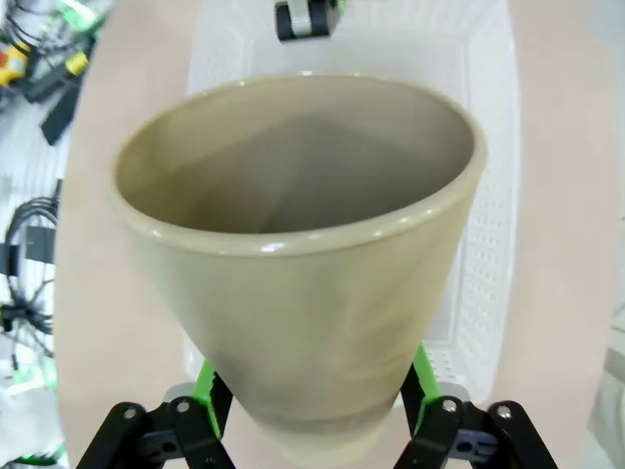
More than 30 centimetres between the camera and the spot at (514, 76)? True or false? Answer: False.
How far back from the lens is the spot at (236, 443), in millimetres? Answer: 302 millimetres.
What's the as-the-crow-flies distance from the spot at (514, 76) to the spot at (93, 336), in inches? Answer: 17.5 inches.
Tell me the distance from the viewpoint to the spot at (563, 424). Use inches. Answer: 10.1 inches.
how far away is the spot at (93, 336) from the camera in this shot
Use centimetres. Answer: 33.1 centimetres.
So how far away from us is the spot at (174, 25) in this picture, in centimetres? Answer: 33.4 centimetres.
